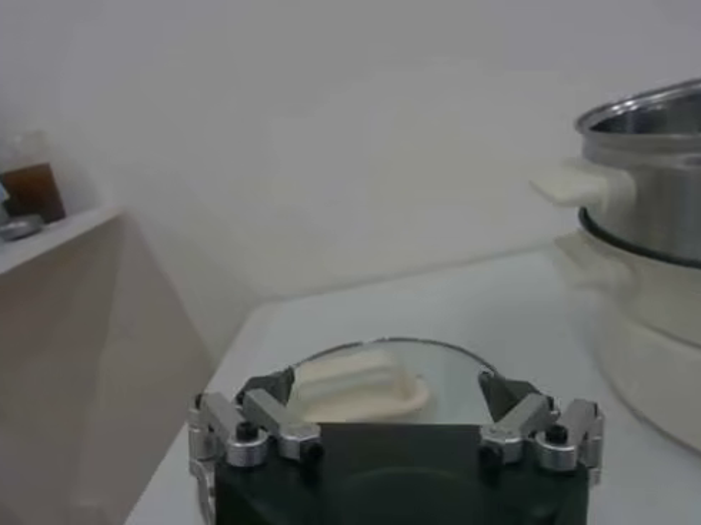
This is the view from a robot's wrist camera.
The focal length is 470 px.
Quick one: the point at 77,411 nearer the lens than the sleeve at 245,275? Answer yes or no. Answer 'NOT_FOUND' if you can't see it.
NOT_FOUND
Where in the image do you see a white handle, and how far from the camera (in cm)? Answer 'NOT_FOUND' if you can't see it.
354,385, 39 cm
